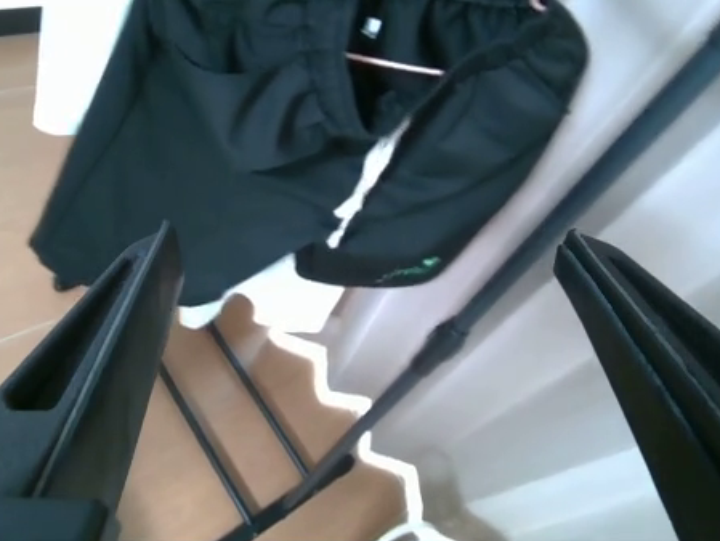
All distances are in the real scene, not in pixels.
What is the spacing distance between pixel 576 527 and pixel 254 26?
0.936 meters

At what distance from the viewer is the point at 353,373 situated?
125.5cm

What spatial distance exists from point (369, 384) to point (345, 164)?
0.842 metres

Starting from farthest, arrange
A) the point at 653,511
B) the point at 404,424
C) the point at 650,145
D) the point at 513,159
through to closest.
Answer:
the point at 404,424
the point at 653,511
the point at 513,159
the point at 650,145

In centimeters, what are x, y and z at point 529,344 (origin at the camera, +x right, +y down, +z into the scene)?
(27.1, 11.8, 84.4)

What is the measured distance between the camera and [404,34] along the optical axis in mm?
447

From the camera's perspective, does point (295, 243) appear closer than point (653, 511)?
Yes

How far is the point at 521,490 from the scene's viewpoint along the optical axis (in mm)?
971

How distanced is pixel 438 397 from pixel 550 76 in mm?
686

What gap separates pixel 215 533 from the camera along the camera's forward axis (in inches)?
42.36

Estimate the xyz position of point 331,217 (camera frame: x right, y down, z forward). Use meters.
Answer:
(-0.034, -0.060, 0.591)

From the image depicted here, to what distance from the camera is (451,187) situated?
0.557m

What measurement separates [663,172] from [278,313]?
0.738 m

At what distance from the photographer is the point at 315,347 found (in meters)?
1.394

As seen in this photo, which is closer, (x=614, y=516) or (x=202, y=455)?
(x=614, y=516)

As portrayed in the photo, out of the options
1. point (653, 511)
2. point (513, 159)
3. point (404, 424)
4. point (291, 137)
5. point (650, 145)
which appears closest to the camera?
point (650, 145)

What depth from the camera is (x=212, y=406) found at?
1229 millimetres

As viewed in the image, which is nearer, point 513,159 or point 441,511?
point 513,159

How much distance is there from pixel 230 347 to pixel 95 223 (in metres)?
0.811

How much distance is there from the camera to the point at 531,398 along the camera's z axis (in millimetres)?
953

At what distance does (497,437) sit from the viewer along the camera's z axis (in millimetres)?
1035

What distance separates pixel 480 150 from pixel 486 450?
2.420 feet

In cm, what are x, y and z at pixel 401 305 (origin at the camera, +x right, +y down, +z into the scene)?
(7.8, 6.8, 101.1)
